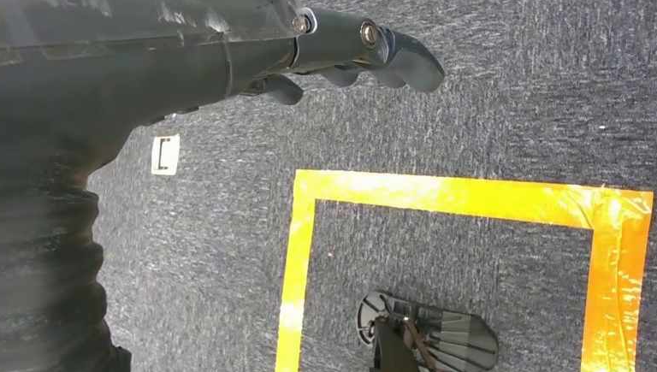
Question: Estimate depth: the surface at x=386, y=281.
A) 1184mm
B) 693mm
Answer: B

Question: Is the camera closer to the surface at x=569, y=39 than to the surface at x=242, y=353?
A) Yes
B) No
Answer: A

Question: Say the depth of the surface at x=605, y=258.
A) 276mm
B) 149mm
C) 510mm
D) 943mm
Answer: C

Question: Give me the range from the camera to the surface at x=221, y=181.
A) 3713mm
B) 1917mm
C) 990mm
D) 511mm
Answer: C

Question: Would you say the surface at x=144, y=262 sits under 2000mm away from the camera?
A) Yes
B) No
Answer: A

